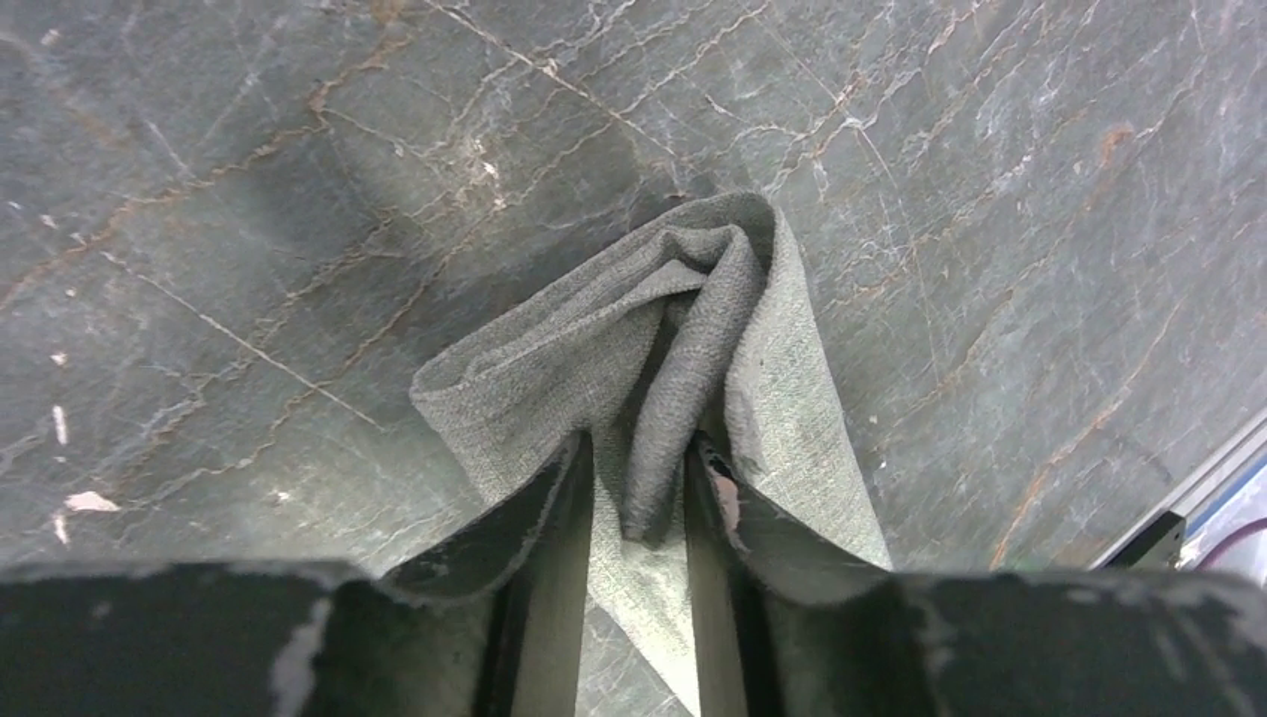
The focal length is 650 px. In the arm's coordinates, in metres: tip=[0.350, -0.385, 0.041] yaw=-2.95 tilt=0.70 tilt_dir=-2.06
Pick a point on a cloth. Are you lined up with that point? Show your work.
Cloth: pixel (674, 321)
Going straight down, the gripper lands at: (635, 441)
Error right in the picture ≈ 0.012 m
Error up in the picture ≈ 0.026 m
Picture right, in the arm's axes = (cos(yaw), sin(yaw)) = (cos(-2.95), sin(-2.95)) = (-0.982, -0.190)
Picture up, in the arm's axes = (-sin(yaw), cos(yaw)) = (0.190, -0.982)
Move = error right · picture right + error up · picture up = 0.012 · (-0.982, -0.190) + 0.026 · (0.190, -0.982) = (-0.007, -0.028) m
Target = tip + move = (0.350, -0.385) + (-0.007, -0.028) = (0.343, -0.413) m
Length of the move = √((-0.007)² + (-0.028)²) = 0.029 m
Lined up (within 0.02 m)? 0.029 ≥ 0.02, so no
